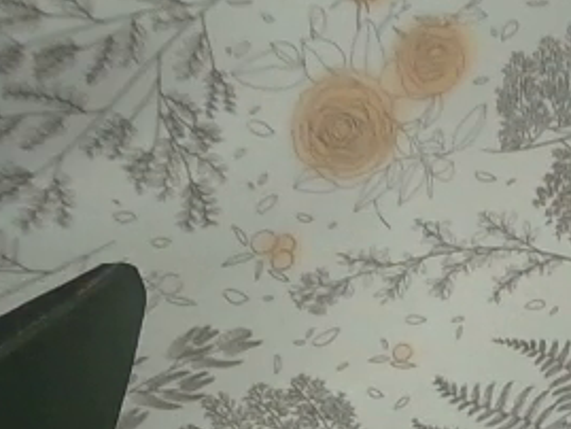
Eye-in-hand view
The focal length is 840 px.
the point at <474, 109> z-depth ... 0.312 m
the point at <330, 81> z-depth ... 0.301 m
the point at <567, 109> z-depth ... 0.318 m
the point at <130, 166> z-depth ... 0.297 m
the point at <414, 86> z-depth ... 0.307 m
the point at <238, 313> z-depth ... 0.315 m
